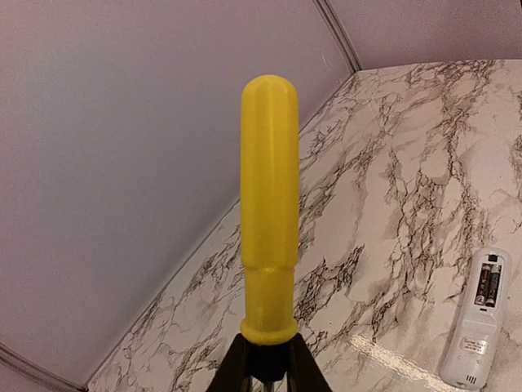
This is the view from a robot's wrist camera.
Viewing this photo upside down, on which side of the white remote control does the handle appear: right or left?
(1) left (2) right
(2) right
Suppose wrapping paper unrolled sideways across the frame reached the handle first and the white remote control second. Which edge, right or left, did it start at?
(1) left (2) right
(1) left
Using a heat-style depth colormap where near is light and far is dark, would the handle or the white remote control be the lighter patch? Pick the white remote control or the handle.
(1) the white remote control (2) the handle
(2) the handle
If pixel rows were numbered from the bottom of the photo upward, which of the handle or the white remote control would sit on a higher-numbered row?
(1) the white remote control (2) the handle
(2) the handle
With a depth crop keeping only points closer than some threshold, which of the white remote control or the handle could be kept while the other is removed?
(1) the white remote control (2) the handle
(2) the handle
